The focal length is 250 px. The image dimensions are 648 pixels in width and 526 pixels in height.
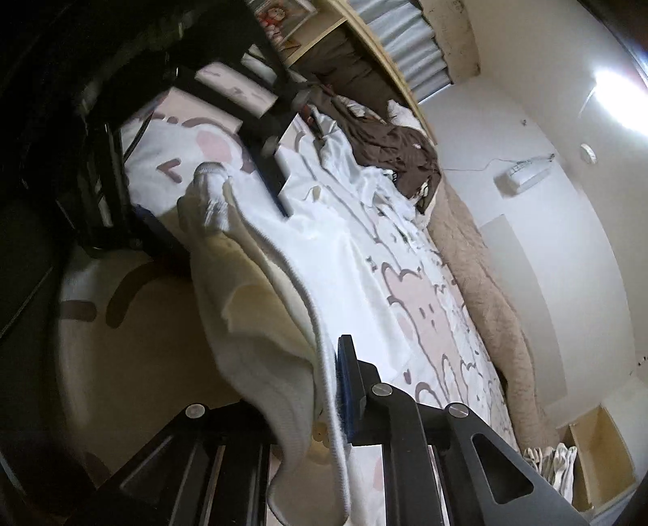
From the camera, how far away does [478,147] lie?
1.087 metres

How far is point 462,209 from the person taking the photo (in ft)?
3.530

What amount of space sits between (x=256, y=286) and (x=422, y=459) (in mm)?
86

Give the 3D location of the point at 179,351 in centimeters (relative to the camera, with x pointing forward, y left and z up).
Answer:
(10.9, 7.6, -3.8)

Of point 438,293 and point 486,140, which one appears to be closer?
point 438,293

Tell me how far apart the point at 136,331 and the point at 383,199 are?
583 mm

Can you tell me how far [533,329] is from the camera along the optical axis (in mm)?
965

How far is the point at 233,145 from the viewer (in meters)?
0.211

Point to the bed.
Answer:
[421,291]

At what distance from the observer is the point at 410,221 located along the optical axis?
28.78 inches

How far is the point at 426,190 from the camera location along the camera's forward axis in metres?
0.751

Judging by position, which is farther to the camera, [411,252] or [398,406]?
[411,252]

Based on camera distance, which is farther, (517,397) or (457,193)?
(457,193)

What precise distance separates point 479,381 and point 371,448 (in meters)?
0.622

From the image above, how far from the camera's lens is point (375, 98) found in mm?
776

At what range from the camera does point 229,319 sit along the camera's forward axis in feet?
0.306

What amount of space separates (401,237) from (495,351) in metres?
0.742

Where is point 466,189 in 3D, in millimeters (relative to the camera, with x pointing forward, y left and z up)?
(1158, -769, 486)
